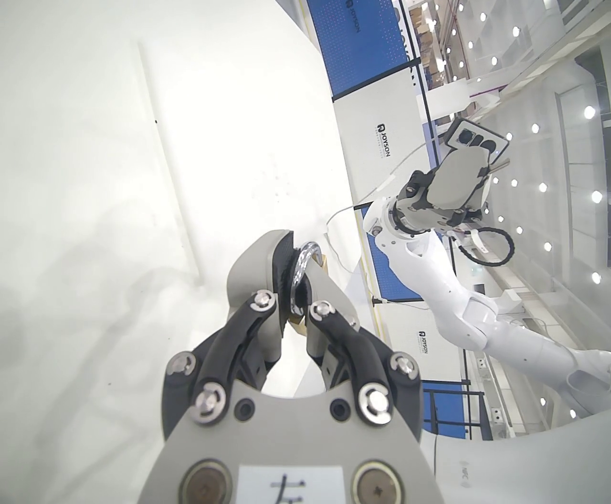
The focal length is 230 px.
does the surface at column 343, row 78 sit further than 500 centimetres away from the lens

no

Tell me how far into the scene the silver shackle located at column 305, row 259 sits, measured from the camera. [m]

0.122 metres

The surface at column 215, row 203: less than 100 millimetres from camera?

no

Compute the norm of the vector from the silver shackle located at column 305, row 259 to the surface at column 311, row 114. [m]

0.453 metres

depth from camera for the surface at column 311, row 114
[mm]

467 millimetres

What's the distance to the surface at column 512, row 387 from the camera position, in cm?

433.3 centimetres

